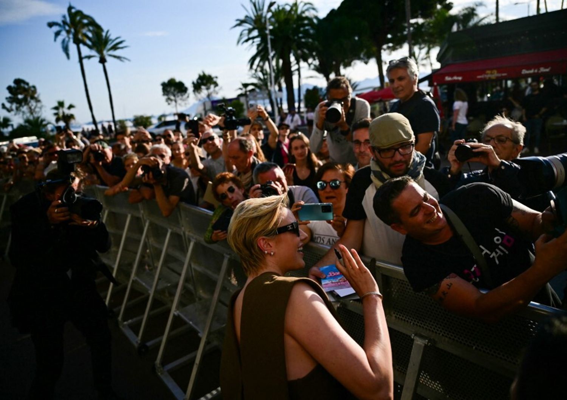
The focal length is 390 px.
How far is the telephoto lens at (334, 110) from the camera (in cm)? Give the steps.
Edges: (334, 100), (334, 123)
Physical span ≈ 21.7 cm
Span in pixels = 123 − 100 = 23 px
Distance from the camera = focal length × physical span ÷ span in pixels = 390 × 21.7 ÷ 23 = 368.0 cm
